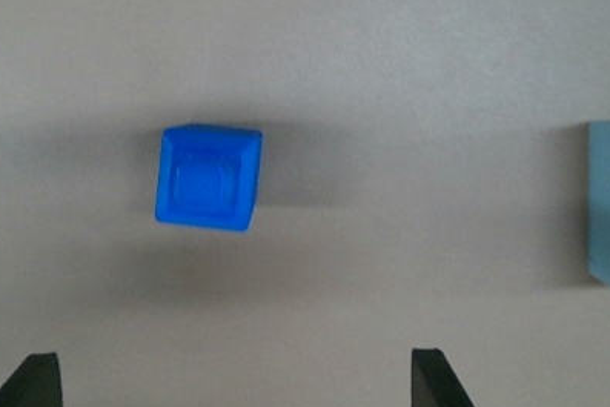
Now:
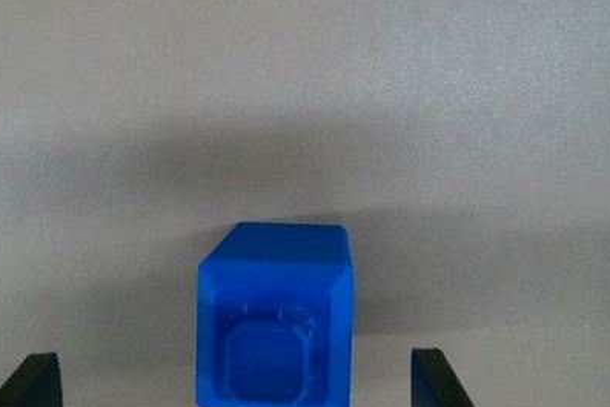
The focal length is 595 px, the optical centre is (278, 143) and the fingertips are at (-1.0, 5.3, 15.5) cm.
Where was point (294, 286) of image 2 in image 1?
[220, 146]
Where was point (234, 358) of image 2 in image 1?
[180, 184]
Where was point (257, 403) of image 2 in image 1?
[193, 216]
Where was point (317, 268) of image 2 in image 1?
[236, 139]
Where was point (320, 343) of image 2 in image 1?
[233, 181]
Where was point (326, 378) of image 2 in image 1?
[235, 202]
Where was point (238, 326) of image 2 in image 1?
[184, 163]
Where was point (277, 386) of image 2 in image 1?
[205, 203]
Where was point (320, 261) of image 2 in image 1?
[238, 136]
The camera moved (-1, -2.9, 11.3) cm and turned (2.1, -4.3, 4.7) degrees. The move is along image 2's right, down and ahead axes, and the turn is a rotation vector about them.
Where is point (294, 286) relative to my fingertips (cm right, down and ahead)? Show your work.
Match in image 1: (220, 146)
Lens distortion: small
With the camera's turn undone = (220, 146) rotated by (-2.1, 4.3, -4.7) degrees = (266, 171)
Parallax in y = 171 - 286 = -115 px
Pixels from centre = 171 - 143 = 28 px
Depth = (focal length × move down - pixels from centre × move ahead) / parallax = (595 × (-2.9) - 28 × 11.3) / (-115) = (-1725.5 - 316.4) / (-115) = -2041.9 / (-115) = 17.8 cm
Right of the camera = (x - centre x) × depth / focal length = (294 - 278) × 17.8 / 595 = 0.5 cm
Down from the camera = (y - centre y) × depth / focal length = (286 - 143) × 17.8 / 595 = 4.3 cm
Offset = (right, down, depth) - fingertips = (0.5, 4.3, 17.8) - (-1.0, 5.3, 15.5) = (1.5, -1.0, 2.3) cm
Between the fingers? no
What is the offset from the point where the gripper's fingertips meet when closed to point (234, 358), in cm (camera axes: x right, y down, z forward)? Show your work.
Match in image 1: (180, 184)
Lens distortion: small
With the camera's turn undone = (180, 184) rotated by (-2.1, 4.3, -4.7) degrees = (230, 212)
Parallax in y = 212 - 358 = -146 px
Pixels from centre = 212 - 143 = 69 px
Depth = (focal length × move down - pixels from centre × move ahead) / parallax = (595 × (-2.9) - 69 × 11.3) / (-146) = (-1725.5 - 779.7) / (-146) = -2505.2 / (-146) = 17.2 cm
Right of the camera = (x - centre x) × depth / focal length = (234 - 278) × 17.2 / 595 = -1.3 cm
Down from the camera = (y - centre y) × depth / focal length = (358 - 143) × 17.2 / 595 = 6.2 cm
Offset = (right, down, depth) - fingertips = (-1.3, 6.2, 17.2) - (-1.0, 5.3, 15.5) = (-0.3, 0.9, 1.7) cm
Between the fingers? no
